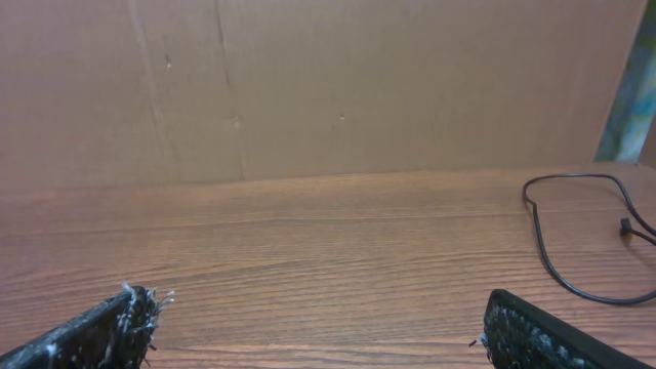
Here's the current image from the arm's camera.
At what distance from the camera does the spot at pixel column 626, row 351 appear? In cm, please. A rough figure will do. Number only.
27

closest to cam between the spot at pixel column 373, row 327 and the blurred greenish strip at pixel column 639, row 92?
spot at pixel column 373, row 327

Estimate the distance from the camera to the spot at pixel column 432, row 174. In cm, please. A rough figure will do. Number only.
61

Tell me the distance from the camera to the spot at pixel column 543, row 188. In cm, please. A rough figure will do. Number only.
54

I need to know which of the spot at pixel column 585, row 272 and the spot at pixel column 357, row 70 is farther from the camera.
spot at pixel column 357, row 70

Check whether the distance from the camera to the spot at pixel column 527, row 258 is below 16 centimetres. Answer yes or no.
No.

